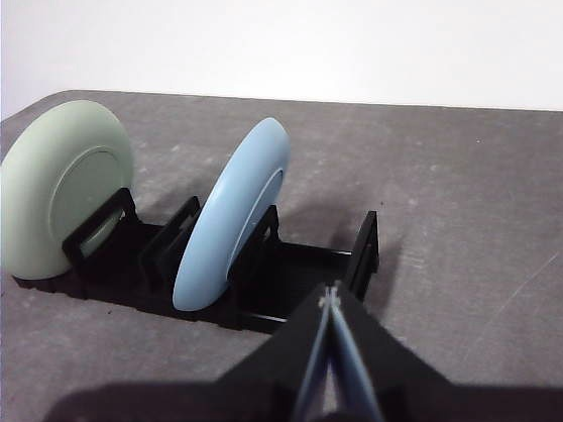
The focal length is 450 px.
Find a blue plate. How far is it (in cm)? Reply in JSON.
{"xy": [247, 186], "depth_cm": 35.4}
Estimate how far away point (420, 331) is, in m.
0.43
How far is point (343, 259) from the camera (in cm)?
49.6
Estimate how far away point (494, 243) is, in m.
0.51
